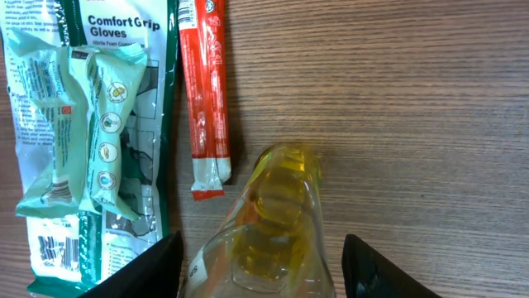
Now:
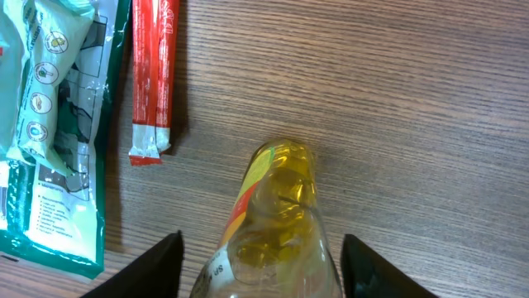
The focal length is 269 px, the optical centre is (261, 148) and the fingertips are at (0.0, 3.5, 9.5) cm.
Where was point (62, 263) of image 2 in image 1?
out of view
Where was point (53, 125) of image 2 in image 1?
[119, 172]
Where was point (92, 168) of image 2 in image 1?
[156, 209]
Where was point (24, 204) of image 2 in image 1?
[94, 253]
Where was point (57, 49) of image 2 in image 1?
[118, 98]
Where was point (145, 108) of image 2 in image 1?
[204, 140]
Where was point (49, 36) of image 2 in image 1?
[110, 87]
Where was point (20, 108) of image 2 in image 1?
[89, 160]
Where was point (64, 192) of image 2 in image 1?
[132, 237]
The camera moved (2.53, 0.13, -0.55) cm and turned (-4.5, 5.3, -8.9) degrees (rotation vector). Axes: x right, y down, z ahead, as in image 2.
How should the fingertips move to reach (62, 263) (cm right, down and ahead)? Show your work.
Match in image 1: out of view, so can't triangulate
Depth by eye ≈ 22.7 cm
Right of the camera ≈ -17.1 cm
Down from the camera ≈ 9.9 cm
Offset = (right, down, depth) - fingertips = (-17.1, 9.9, 22.7) - (0.0, 3.5, 9.5) = (-17.1, 6.4, 13.2) cm
If I closed now, would that point be between the fingertips? no
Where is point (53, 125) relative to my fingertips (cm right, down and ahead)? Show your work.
Match in image 1: (119, 172)
Lens distortion: small
Without the rotation = (119, 172) rotated by (4.5, -5.3, 8.9) degrees = (85, 126)
Disparity in x = 85 - 53 = 32 px
Pixels from centre = 85 - 261 = -176 px
Depth = (focal length · move right - pixels from centre · move ahead) / disparity = (269 · 2.53 - (-176) · (-0.55)) / 32 = (680.57 - 96.8) / 32 = 583.77 / 32 = 18.2 cm
Right of the camera ≈ -14.3 cm
Down from the camera ≈ -1.6 cm
Offset = (right, down, depth) - fingertips = (-14.3, -1.6, 18.2) - (0.0, 3.5, 9.5) = (-14.3, -5.1, 8.7) cm
If I closed now, would that point be between the fingertips? no
